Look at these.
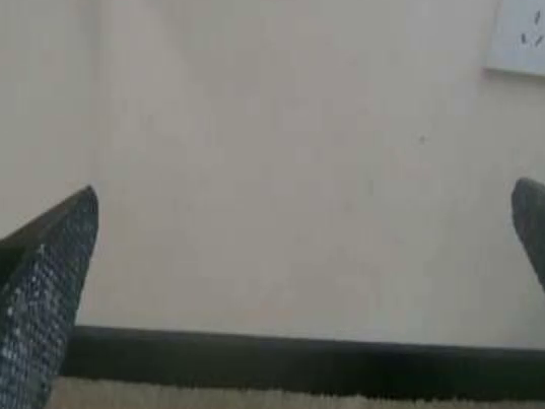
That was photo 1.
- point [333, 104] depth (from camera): 44 cm
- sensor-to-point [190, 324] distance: 55 cm
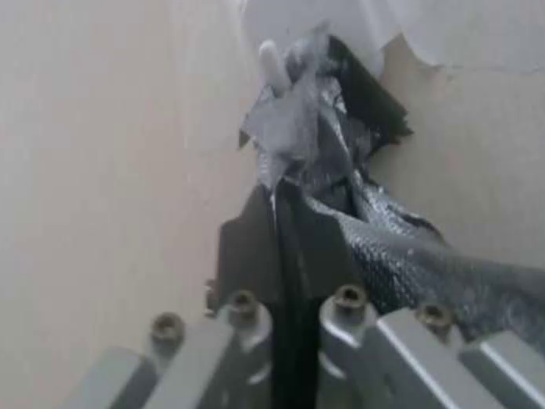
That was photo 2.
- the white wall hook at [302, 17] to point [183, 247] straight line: 12 cm
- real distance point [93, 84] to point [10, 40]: 12 cm
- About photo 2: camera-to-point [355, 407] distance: 9 cm
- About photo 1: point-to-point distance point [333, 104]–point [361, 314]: 20 cm
